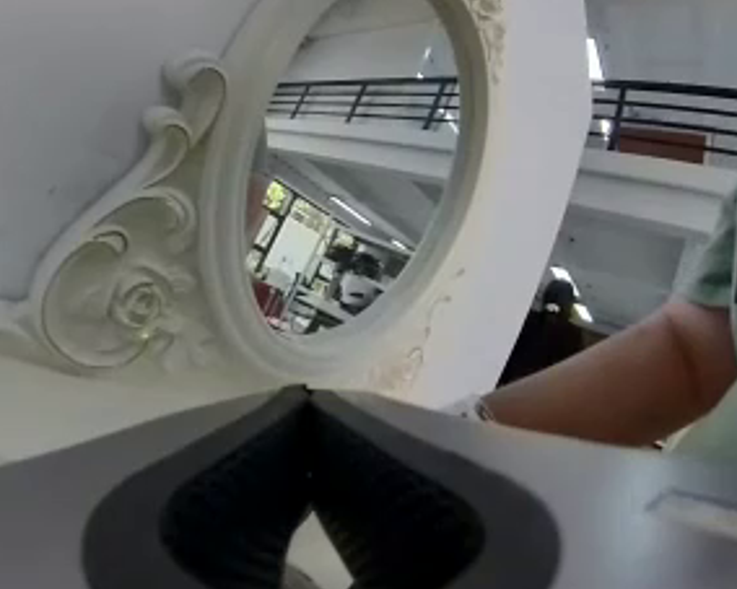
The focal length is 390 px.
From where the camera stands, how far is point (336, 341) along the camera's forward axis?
2.050 ft

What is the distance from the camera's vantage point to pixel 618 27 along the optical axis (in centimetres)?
383.3

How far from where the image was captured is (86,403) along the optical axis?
0.34m

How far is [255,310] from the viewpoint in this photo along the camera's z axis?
0.44m

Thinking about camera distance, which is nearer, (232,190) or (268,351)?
(232,190)

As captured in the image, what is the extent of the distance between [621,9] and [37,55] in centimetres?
574.1

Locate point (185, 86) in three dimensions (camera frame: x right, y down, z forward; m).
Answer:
(-0.163, -0.184, 0.292)

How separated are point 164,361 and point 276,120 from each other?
0.30 metres

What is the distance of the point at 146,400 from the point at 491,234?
74.1 cm

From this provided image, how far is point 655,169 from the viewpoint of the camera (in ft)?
9.56

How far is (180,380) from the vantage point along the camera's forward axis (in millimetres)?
412

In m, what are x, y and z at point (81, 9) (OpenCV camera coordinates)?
(-0.245, -0.239, 0.220)

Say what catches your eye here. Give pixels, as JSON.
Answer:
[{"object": "ornate white mirror", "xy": [354, 162]}]

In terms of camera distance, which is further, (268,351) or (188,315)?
(268,351)

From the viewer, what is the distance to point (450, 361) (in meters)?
0.92

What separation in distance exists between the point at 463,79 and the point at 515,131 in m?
0.23

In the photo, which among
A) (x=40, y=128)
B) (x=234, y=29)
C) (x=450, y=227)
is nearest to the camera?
(x=40, y=128)

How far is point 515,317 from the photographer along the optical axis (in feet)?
4.07
